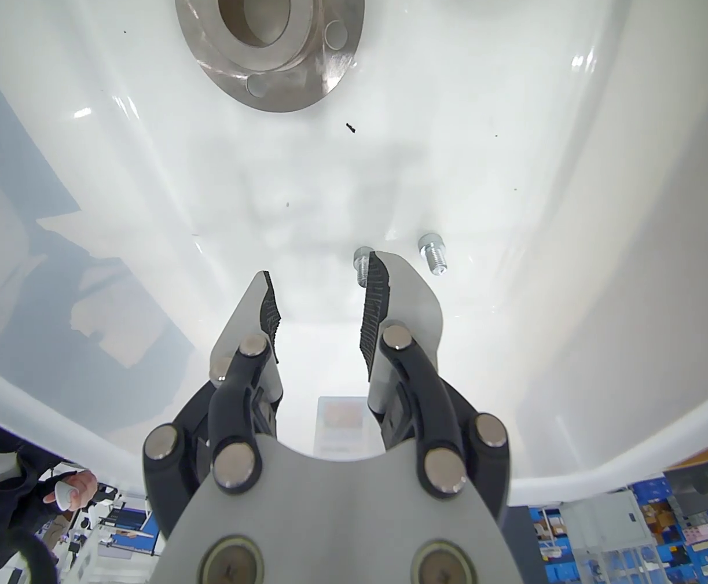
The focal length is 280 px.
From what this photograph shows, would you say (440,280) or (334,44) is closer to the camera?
(334,44)

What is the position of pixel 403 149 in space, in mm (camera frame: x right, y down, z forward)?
(19, -57, 109)

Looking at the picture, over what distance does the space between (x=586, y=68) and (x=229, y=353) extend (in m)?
0.15

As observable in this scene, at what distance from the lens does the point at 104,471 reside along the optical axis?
89 mm

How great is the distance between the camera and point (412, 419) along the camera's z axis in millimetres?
70

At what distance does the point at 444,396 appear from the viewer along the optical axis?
0.243ft

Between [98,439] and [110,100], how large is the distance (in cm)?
12.3

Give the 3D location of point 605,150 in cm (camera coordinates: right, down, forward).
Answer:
(10.4, -5.8, 10.9)

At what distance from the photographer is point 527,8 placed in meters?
0.08

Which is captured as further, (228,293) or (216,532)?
(228,293)

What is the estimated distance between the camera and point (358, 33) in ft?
0.26

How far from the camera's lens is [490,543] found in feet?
0.16

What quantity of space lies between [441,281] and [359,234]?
59mm

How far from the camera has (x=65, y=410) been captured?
0.08m

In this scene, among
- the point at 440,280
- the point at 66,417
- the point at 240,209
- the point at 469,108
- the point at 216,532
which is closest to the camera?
the point at 216,532

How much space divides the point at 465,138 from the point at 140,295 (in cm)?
18.0

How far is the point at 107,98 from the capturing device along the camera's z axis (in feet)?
0.30

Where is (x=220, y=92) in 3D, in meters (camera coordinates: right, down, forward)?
(-0.049, -0.073, 0.094)

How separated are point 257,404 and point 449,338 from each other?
159 millimetres

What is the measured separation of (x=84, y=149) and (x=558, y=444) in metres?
0.25

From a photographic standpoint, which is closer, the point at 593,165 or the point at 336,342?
the point at 593,165

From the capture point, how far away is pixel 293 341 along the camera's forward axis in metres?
0.20

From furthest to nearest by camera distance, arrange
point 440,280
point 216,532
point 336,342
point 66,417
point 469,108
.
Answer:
point 336,342 > point 440,280 > point 469,108 > point 66,417 > point 216,532
